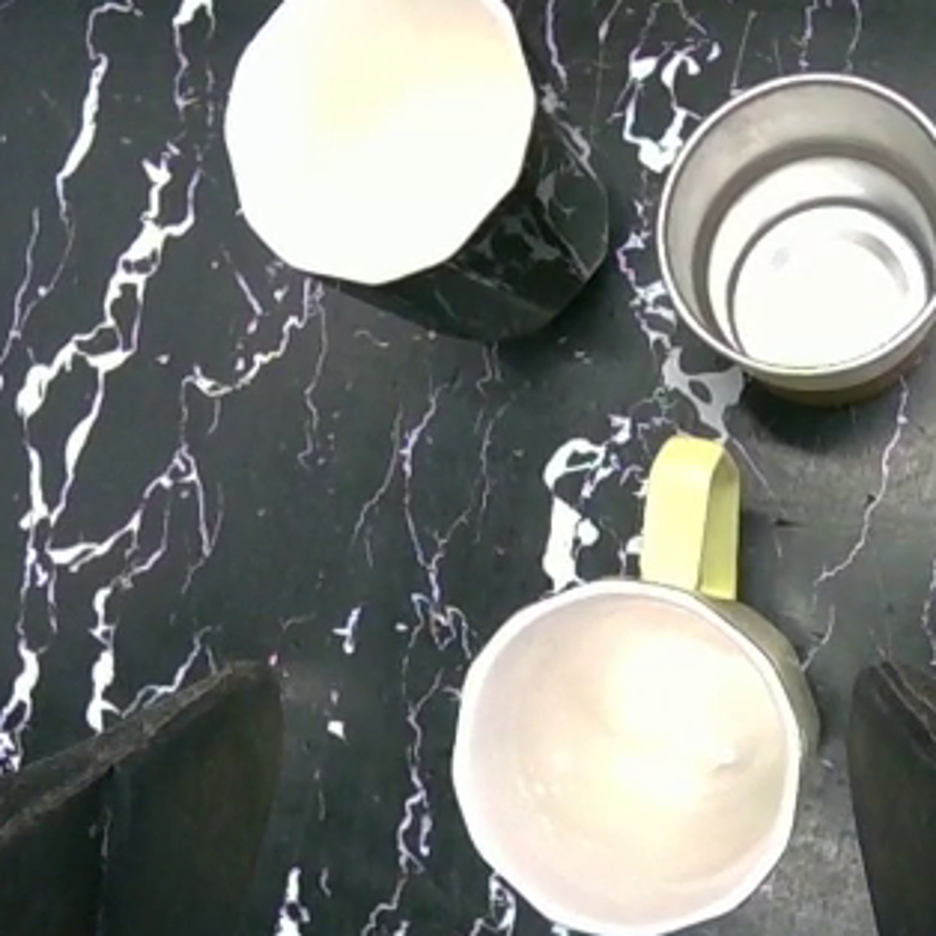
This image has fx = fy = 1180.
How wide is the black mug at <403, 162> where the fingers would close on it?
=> Best guess: 4.3 inches.
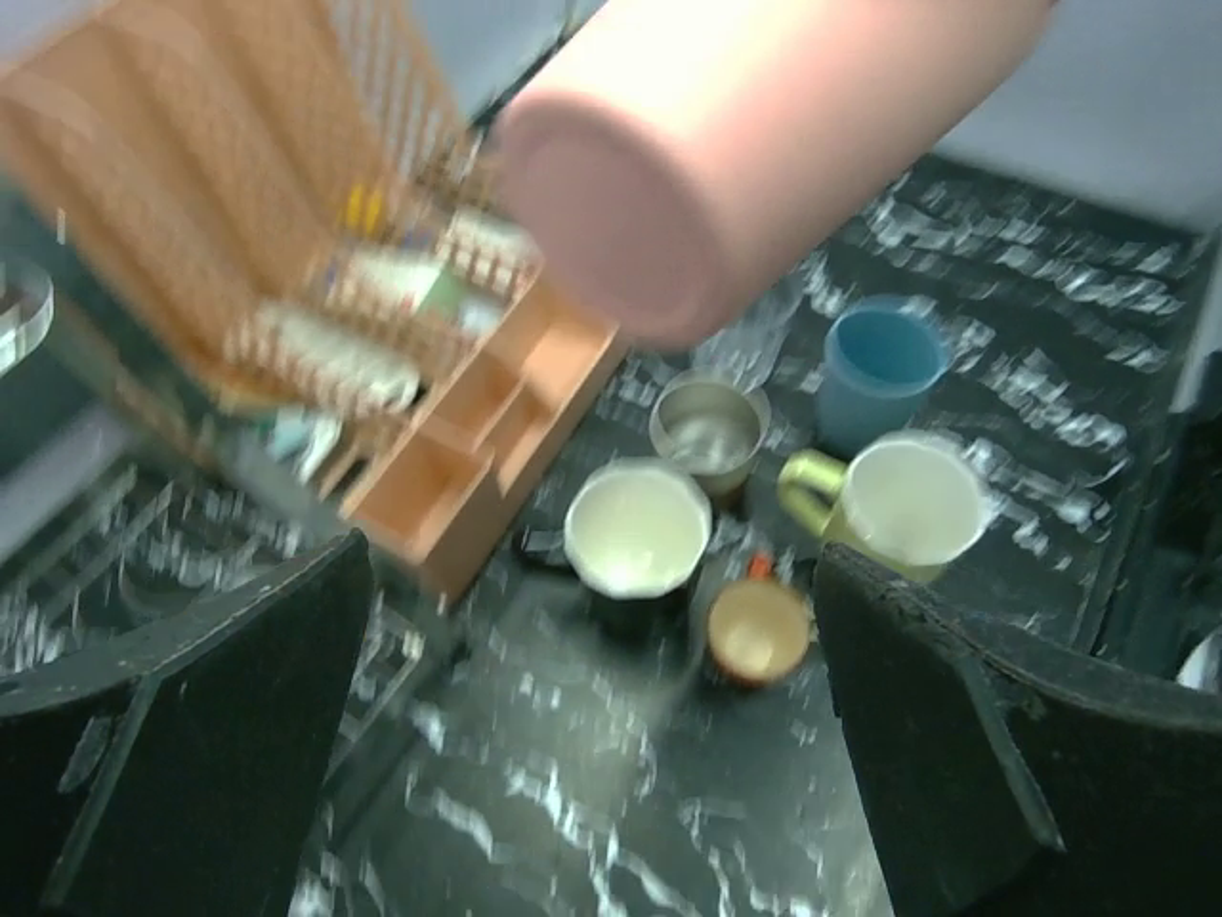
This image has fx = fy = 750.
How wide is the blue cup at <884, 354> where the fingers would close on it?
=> Best guess: 3.0 inches.
